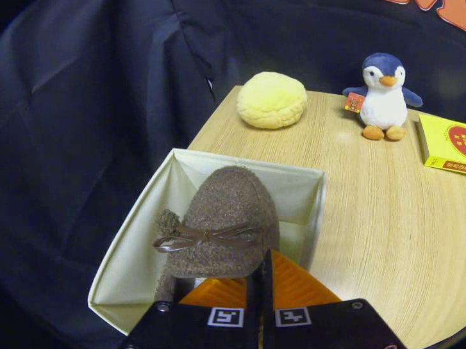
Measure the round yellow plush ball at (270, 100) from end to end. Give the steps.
Real size ≈ 15.2 cm
Edge pixels: (238, 94), (305, 107)
Apparent size = √((305 − 238)² + (107 − 94)²) = 68 px
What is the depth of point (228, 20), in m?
0.57
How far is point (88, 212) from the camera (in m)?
0.51
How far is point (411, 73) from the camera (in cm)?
46.6
